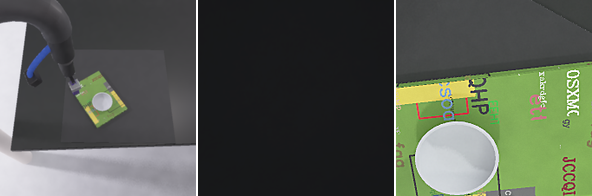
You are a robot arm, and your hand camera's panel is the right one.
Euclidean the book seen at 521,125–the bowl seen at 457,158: 7.0 centimetres
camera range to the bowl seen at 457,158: 38.6 centimetres
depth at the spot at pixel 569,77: 37.2 centimetres
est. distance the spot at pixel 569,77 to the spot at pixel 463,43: 10.1 centimetres
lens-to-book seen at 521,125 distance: 38.5 centimetres
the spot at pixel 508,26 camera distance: 36.1 centimetres
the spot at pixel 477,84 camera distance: 36.6 centimetres
